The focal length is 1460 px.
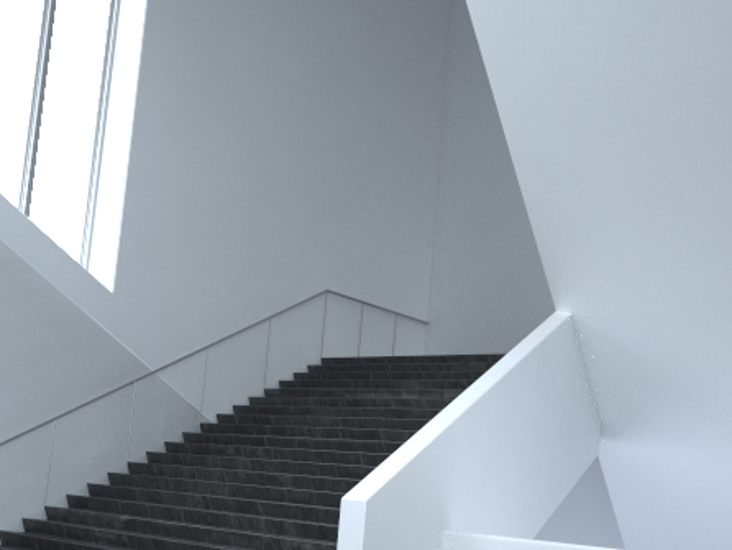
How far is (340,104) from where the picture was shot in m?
24.1

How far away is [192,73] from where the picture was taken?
68.1 feet

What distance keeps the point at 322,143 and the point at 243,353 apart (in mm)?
3987

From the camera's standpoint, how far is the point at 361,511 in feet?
38.9

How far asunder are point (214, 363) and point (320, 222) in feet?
11.8

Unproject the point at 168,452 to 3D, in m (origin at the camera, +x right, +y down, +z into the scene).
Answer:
(-2.74, 2.46, 20.10)

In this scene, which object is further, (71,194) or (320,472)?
(71,194)

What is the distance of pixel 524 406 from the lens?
15.8 m

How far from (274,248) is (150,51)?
403cm

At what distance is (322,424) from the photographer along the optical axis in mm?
19469

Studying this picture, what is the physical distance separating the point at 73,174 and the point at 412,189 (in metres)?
8.26

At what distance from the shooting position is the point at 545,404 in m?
16.5

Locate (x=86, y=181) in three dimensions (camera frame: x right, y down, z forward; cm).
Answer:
(-382, -128, 1965)

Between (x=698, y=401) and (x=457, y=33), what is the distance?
12161 millimetres

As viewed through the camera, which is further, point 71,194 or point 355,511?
point 71,194

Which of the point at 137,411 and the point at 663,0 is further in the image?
the point at 137,411

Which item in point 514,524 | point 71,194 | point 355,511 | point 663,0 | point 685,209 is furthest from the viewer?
point 71,194

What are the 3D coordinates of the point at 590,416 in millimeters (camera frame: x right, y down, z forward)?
(2691, 1708, 18223)

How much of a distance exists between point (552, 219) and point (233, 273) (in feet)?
21.8

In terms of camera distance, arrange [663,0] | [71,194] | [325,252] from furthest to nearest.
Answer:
[325,252] → [71,194] → [663,0]

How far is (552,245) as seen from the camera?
1665 centimetres

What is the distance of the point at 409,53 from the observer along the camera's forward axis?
85.7 ft

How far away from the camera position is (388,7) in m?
25.5
